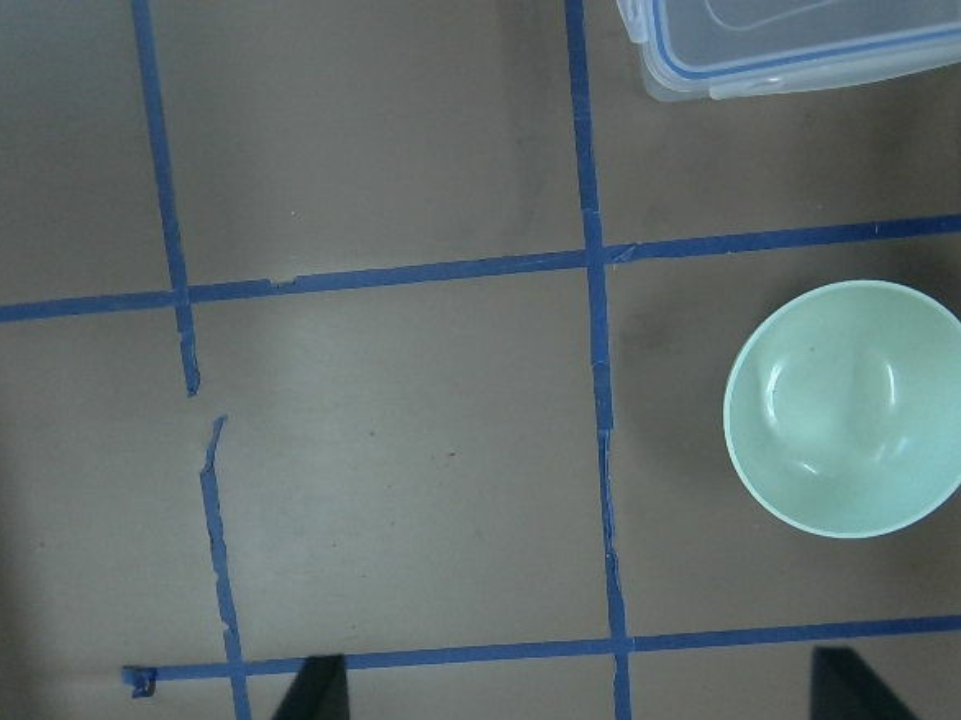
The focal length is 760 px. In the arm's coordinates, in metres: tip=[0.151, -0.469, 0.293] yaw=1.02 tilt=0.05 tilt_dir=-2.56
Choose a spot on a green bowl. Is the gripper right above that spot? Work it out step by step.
Green bowl: pixel (855, 405)
Where the gripper would land: (561, 443)
Error right in the image: about 0.170 m
Error up in the image: about 0.020 m
Image right, in the arm's axes = (cos(yaw), sin(yaw)) = (cos(1.02), sin(1.02)) = (0.523, 0.852)
Image up, in the arm's axes = (-sin(yaw), cos(yaw)) = (-0.852, 0.523)
Move = error right * image right + error up * image up = 0.170 * (0.523, 0.852) + 0.020 * (-0.852, 0.523) = (0.072, 0.155) m
New position = tip + move = (0.151, -0.469) + (0.072, 0.155) = (0.223, -0.314) m
Distance to move = sqrt(0.072^2 + 0.155^2) = 0.171 m
Lined up (within 0.02 m)? 0.171 >= 0.02, so no
